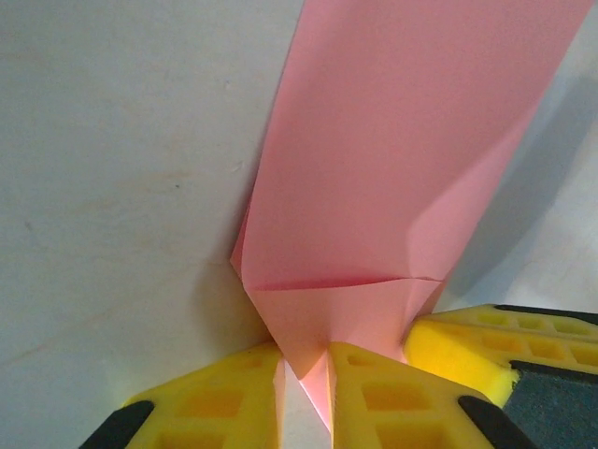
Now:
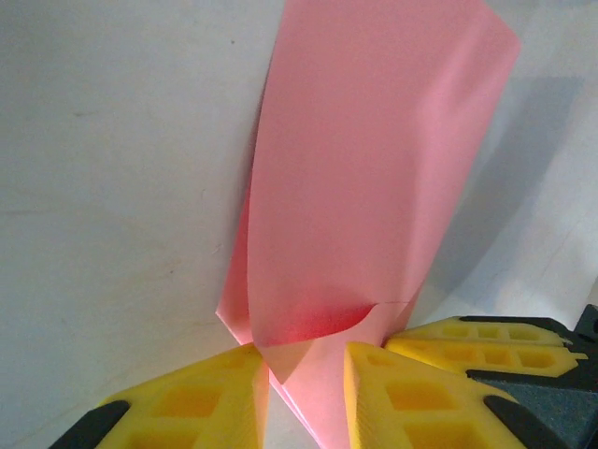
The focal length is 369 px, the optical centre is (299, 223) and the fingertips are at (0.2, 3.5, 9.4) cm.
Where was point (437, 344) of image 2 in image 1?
[473, 331]
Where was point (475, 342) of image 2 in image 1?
[515, 332]
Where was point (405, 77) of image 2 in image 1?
out of view
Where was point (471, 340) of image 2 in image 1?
[511, 330]
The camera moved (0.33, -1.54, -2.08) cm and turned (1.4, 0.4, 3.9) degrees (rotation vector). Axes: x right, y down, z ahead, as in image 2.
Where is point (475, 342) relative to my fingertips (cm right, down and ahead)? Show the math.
Match in image 1: (515, 332)
Lens distortion: small
Without the rotation = (515, 332) rotated by (-1.4, -0.4, -3.9) degrees = (520, 326)
Disparity in x = 520 - 475 = 45 px
Pixels from centre = 520 - 299 = 221 px
Depth = (focal length * move right - pixels from centre * move ahead) / disparity = (369 * 0.33 - 221 * (-2.08)) / 45 = (121.77 - (-459.68)) / 45 = 581.45 / 45 = 12.9 cm
Right of the camera = (x - centre x) * depth / focal length = (475 - 299) * 12.9 / 369 = 6.2 cm
Down from the camera = (y - centre y) * depth / focal length = (342 - 223) * 12.9 / 369 = 4.2 cm
Offset = (right, down, depth) - fingertips = (6.2, 4.2, 12.9) - (0.2, 3.5, 9.4) = (6.0, 0.7, 3.5) cm
Between the fingers? no
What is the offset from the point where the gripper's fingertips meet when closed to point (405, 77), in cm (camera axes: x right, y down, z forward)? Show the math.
Match in image 1: out of view, so can't triangulate
Depth: about 10.5 cm
Right of the camera = (x - centre x) * depth / focal length = (405 - 299) * 10.5 / 369 = 3.0 cm
Down from the camera = (y - centre y) * depth / focal length = (77 - 223) * 10.5 / 369 = -4.2 cm
Offset = (right, down, depth) - fingertips = (3.0, -4.2, 10.5) - (0.2, 3.5, 9.4) = (2.8, -7.7, 1.1) cm
Between the fingers? no
